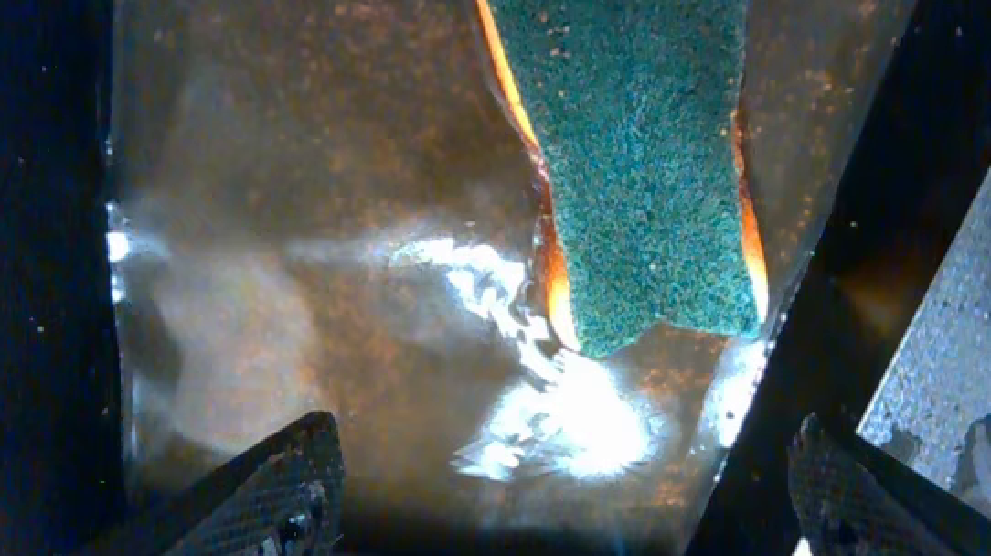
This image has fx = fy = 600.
Operator: left/right distance from the fingertips to the teal-and-yellow sponge at column 637, row 125
Robot: right: 1.5 cm
Operator: By how much should the gripper move forward to bring its tips level with the teal-and-yellow sponge at column 637, row 125?
Robot: approx. 4.3 cm
Operator: Per the end effector's camera, does it need to go up or down to point at the teal-and-yellow sponge at column 637, row 125?
Robot: up
